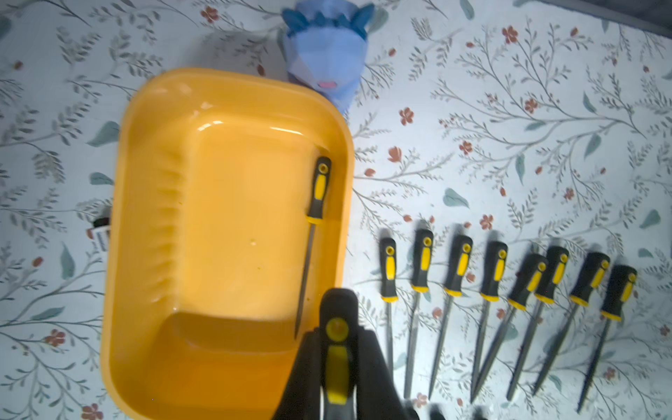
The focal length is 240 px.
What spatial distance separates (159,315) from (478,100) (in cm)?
37.3

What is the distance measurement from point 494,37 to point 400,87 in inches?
4.67

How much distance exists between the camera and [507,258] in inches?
10.47

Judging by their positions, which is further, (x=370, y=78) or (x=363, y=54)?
(x=370, y=78)

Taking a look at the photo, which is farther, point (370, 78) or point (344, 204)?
point (370, 78)

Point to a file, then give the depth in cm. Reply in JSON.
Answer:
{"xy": [337, 329], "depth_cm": 8.1}

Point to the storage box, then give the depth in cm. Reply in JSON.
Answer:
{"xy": [152, 225], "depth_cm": 18.9}

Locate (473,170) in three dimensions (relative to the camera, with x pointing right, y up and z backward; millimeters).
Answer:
(151, 41, -258)

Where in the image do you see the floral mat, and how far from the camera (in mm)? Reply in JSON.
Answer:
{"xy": [545, 127], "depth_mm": 266}

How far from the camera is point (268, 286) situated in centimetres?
23.7

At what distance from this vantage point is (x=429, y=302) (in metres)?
0.26

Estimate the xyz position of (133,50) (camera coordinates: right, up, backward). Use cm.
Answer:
(-18.7, 13.8, -21.7)

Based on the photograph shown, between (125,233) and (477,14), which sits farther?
(477,14)

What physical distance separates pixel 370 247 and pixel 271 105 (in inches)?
6.21

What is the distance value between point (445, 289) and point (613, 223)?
0.22m

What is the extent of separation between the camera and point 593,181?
0.901 ft

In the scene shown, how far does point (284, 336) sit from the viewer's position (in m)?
0.24

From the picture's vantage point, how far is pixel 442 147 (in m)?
0.25

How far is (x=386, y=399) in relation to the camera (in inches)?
2.37

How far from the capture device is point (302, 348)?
0.268 feet
